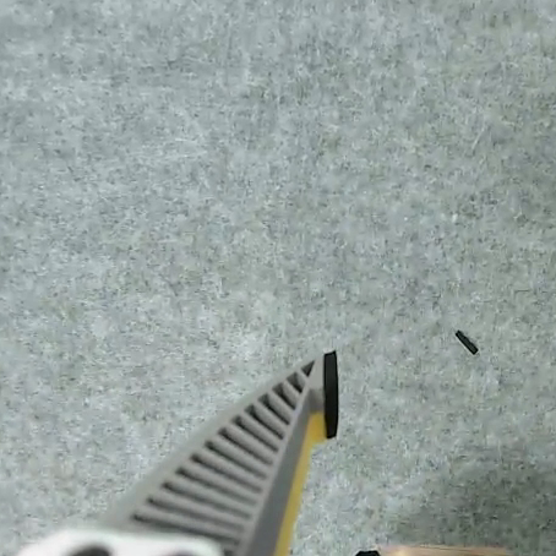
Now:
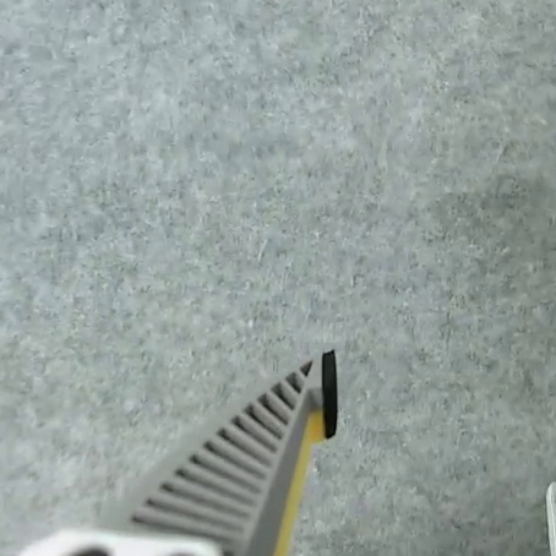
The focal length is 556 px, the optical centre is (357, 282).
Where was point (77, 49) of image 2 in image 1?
out of view
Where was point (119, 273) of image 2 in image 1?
[320, 146]
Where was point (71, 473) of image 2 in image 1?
[252, 346]
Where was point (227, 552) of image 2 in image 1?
on the gripper
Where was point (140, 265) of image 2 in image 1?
[343, 139]
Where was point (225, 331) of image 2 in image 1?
[424, 223]
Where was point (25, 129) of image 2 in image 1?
out of view
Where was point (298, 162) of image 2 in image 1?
[535, 36]
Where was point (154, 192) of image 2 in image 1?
[368, 57]
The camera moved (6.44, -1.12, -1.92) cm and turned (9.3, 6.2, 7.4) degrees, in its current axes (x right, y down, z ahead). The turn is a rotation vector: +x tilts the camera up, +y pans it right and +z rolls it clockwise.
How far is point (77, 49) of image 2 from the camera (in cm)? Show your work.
Same point in image 1: out of view, so can't triangulate
Depth ≈ 26.1 cm
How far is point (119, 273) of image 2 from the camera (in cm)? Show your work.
Same point in image 1: (320, 146)
Lens distortion: small
Corrected for the turn = (320, 146) rotated by (-9.3, -6.2, -7.4) degrees = (249, 247)
Shift in x = 249 - 119 = 130 px
Pixels from centre = 249 - 357 = -108 px
Depth = (focal length * move right - pixels from centre * move ahead) / shift = (556 * 6.44 - (-108) * (-1.92)) / 130 = (3580.64 - 207.36) / 130 = 3373.28 / 130 = 25.9 cm
